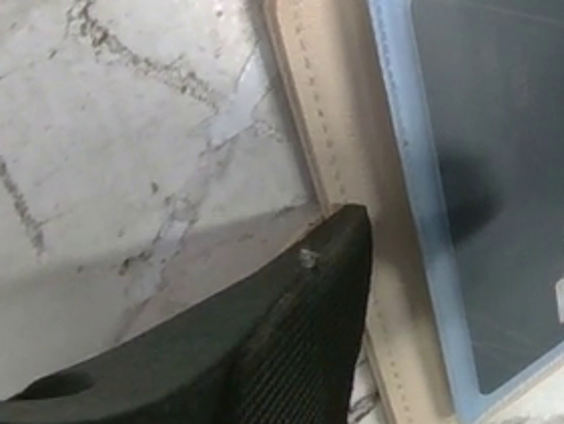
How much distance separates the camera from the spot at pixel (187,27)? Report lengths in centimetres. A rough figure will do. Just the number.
13
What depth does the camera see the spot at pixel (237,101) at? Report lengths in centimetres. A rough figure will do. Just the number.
14
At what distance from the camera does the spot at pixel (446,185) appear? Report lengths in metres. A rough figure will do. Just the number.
0.16
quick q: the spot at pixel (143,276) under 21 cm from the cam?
Yes.
